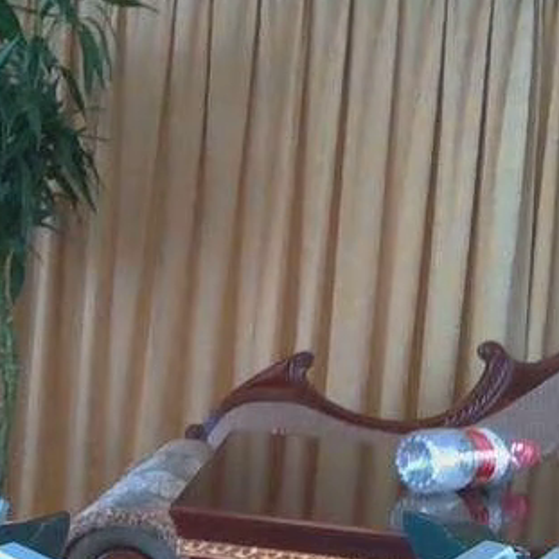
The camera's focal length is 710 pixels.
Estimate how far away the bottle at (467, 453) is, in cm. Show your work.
True size ≈ 5.9 cm
Endpoints: (467, 428), (467, 486)
Size in pixels = 486 - 428 = 58 px
Distance from the camera = focal length * true size / size in pixels = 710 * 5.9 / 58 = 72.2 cm
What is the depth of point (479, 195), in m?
2.552
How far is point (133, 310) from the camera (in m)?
2.763
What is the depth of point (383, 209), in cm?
262.7
